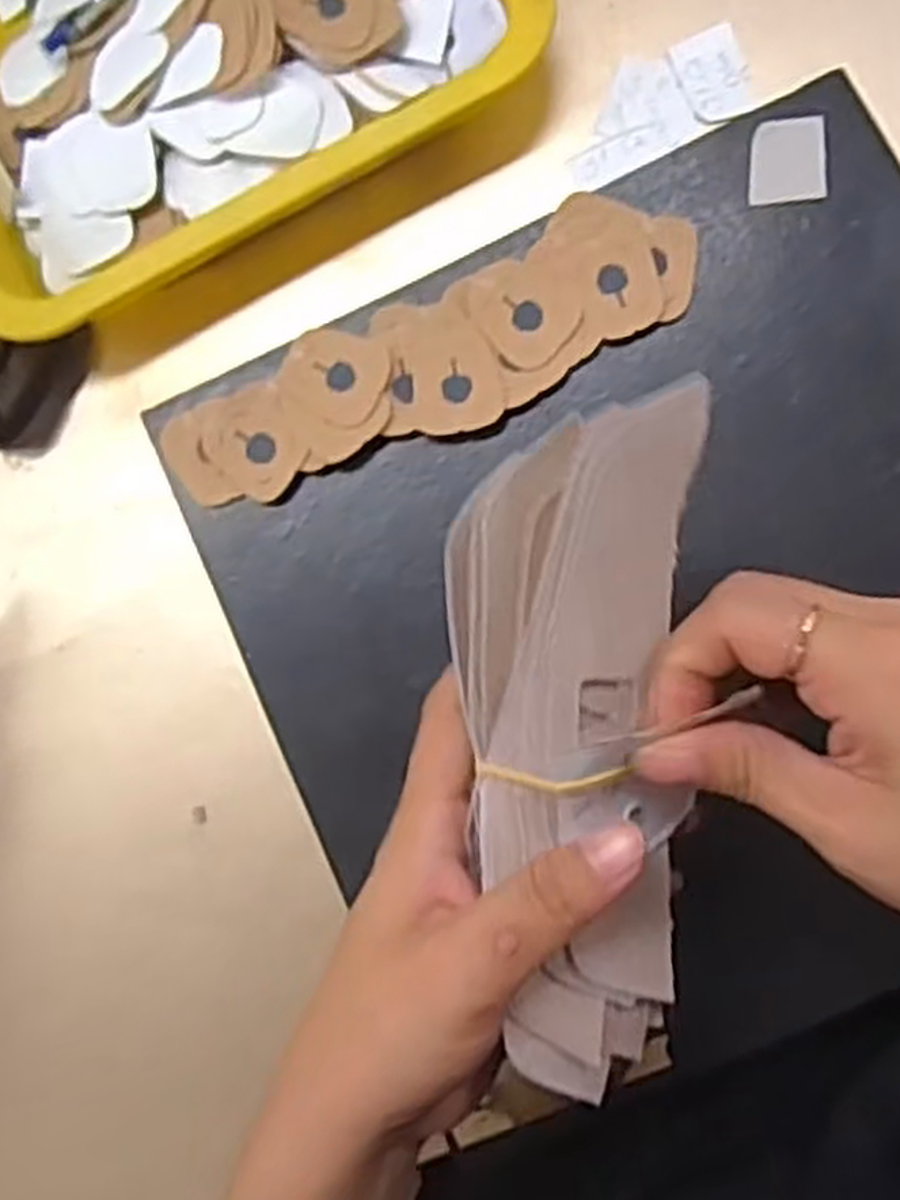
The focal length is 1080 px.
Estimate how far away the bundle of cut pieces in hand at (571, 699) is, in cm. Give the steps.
Opposite edges: (599, 410), (561, 1099)
Actual size: about 19.4 cm
Size in the image = sqrt((599 - 561)^2 + (1099 - 410)^2) = 690 px
Depth = focal length * actual size / size in the image = 1080 * 19.4 / 690 = 30.4 cm
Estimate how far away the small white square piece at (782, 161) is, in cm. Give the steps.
Opposite edges: (786, 117), (786, 206)
Actual size: about 3.3 cm
Size in the image = 206 - 117 = 89 px
Depth = focal length * actual size / size in the image = 1080 * 3.3 / 89 = 40.0 cm
